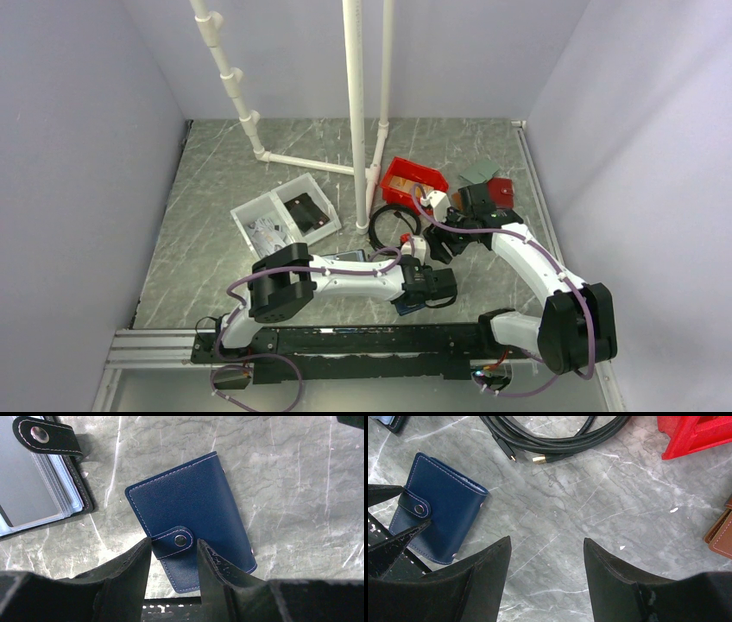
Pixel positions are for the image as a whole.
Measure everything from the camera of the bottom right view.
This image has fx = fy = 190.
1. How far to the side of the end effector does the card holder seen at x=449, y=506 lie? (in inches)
4.0 in left
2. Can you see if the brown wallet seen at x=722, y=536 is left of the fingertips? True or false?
false
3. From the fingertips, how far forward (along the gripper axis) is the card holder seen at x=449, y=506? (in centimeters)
5.2 cm
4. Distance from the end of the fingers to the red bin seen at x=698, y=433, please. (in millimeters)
137 mm
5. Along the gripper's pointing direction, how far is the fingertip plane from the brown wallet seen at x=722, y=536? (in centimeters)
2.2 cm
